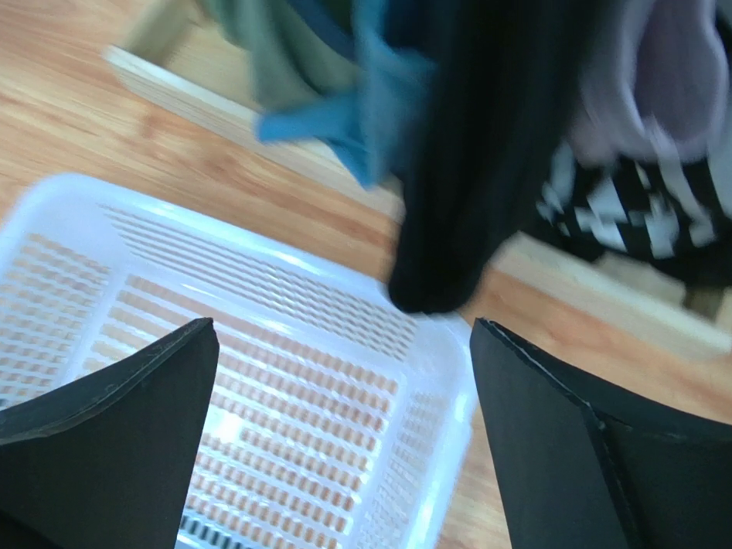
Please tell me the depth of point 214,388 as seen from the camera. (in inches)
15.9 in
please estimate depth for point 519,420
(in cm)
10.9 cm
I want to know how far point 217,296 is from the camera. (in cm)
42.1 cm
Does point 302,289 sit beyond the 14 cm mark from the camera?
yes
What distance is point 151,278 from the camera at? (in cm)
43.2 cm
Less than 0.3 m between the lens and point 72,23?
no
